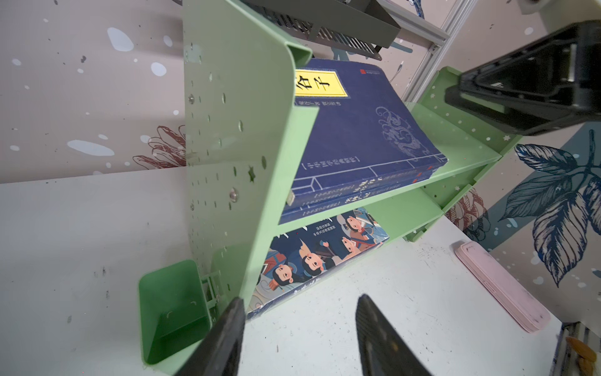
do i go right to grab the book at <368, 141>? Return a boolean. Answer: True
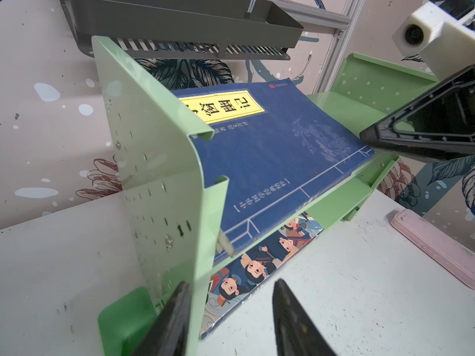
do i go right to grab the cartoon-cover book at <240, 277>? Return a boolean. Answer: True
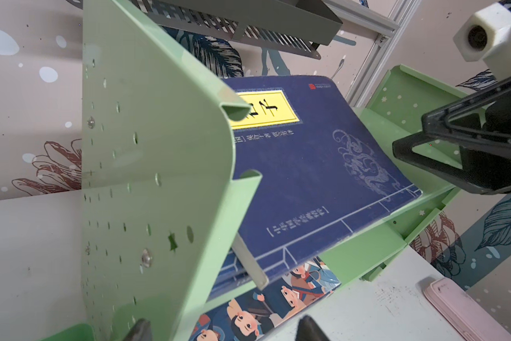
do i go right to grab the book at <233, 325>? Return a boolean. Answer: True
